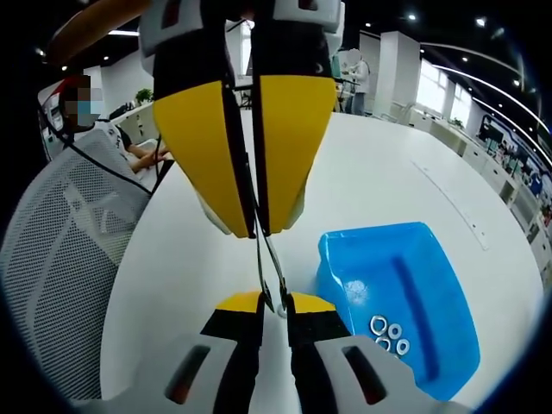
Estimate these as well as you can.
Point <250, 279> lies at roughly 15.9 cm from the camera.
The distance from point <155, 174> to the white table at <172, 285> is 66.1 cm.
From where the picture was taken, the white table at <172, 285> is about 14.6 cm away.
